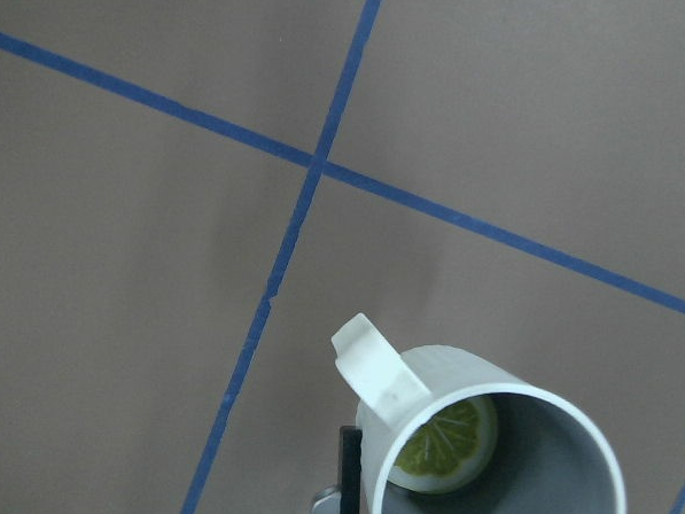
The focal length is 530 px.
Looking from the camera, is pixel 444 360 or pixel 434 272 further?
pixel 434 272

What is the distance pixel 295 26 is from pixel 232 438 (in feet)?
1.05

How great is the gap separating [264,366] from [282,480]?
9.8 centimetres

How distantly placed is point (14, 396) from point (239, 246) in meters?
0.20

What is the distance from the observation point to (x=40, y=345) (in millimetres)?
402

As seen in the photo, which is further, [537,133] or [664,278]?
[664,278]

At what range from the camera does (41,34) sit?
0.38 m

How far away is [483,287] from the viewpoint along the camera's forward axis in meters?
0.43

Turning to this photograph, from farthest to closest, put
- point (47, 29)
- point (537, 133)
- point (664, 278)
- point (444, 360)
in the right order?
point (664, 278) > point (537, 133) > point (47, 29) > point (444, 360)

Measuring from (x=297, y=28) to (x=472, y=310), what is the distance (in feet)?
0.84

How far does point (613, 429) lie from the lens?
1.526 feet

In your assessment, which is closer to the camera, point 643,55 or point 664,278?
point 643,55

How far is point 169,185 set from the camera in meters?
0.40

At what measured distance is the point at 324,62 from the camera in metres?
0.40

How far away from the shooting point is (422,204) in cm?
42.0

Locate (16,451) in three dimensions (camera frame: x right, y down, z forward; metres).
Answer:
(-0.249, 0.149, 0.410)

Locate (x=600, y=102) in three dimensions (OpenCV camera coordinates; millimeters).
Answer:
(207, -124, 425)

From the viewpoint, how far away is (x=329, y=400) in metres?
0.43

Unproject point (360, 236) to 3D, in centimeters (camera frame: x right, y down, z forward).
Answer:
(1.4, -1.6, 41.8)

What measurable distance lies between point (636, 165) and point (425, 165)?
17.8 cm

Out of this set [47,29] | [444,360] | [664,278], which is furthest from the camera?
[664,278]

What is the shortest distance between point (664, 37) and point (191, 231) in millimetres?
404

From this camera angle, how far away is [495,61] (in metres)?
0.41
